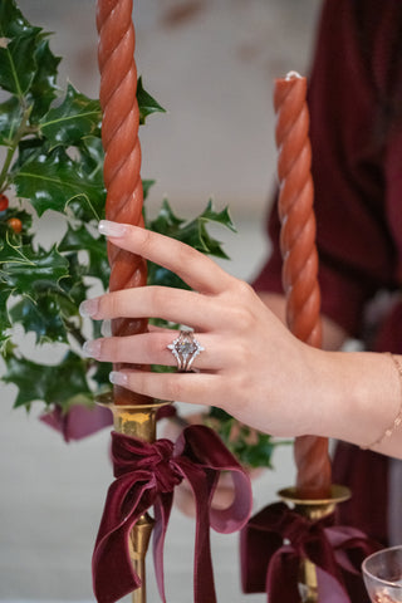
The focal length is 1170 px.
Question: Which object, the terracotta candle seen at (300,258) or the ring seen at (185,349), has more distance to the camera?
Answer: terracotta candle

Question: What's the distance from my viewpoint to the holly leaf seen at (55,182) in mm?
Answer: 659

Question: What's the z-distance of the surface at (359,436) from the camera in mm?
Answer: 743

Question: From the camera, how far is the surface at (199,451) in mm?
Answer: 697

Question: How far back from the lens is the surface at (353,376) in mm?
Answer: 723

